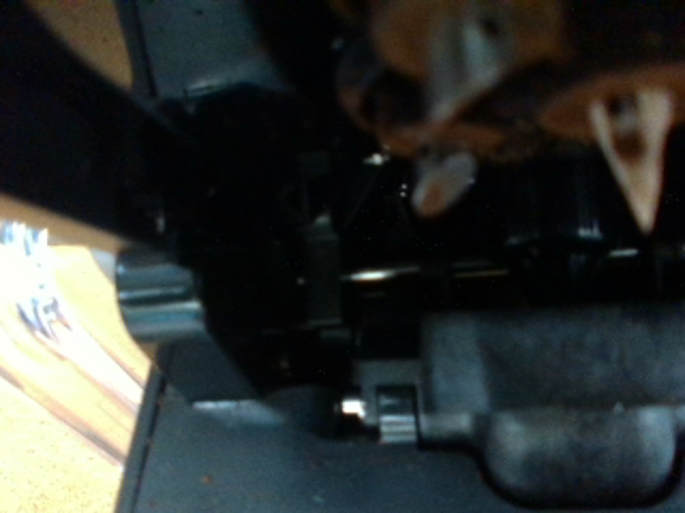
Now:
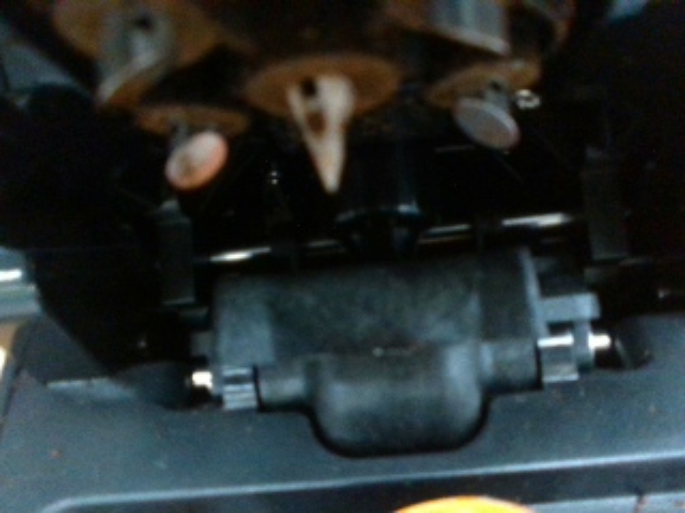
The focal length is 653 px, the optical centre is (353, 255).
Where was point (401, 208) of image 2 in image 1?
[581, 232]
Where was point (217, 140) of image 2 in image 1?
[471, 163]
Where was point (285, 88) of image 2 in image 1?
[589, 104]
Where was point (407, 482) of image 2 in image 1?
out of view
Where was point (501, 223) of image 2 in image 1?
[682, 248]
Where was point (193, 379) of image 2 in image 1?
[343, 406]
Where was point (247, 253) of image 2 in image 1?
[391, 272]
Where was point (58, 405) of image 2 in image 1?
[206, 426]
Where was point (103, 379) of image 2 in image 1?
[252, 402]
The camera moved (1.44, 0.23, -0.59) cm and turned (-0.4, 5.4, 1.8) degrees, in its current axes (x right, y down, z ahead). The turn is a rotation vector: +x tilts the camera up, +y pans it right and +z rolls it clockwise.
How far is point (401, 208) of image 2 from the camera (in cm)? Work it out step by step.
Same point in image 1: (581, 232)
Lens distortion: small
Without the rotation = (581, 232) rotated by (0.4, -5.4, -1.8) degrees = (513, 222)
Disparity in x = 513 - 401 = 112 px
Pixels from centre = 513 - 353 = 160 px
Depth = (focal length * move right - pixels from centre * move ahead) / disparity = (653 * 1.44 - 160 * (-0.59)) / 112 = (940.32 - (-94.4)) / 112 = 1034.72 / 112 = 9.2 cm
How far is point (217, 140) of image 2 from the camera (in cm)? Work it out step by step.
Same point in image 1: (471, 163)
Lens distortion: small
Without the rotation = (471, 163) rotated by (0.4, -5.4, -1.8) degrees = (405, 157)
Disparity in x = 405 - 217 = 188 px
Pixels from centre = 405 - 353 = 52 px
Depth = (focal length * move right - pixels from centre * move ahead) / disparity = (653 * 1.44 - 52 * (-0.59)) / 188 = (940.32 - (-30.68)) / 188 = 971 / 188 = 5.2 cm
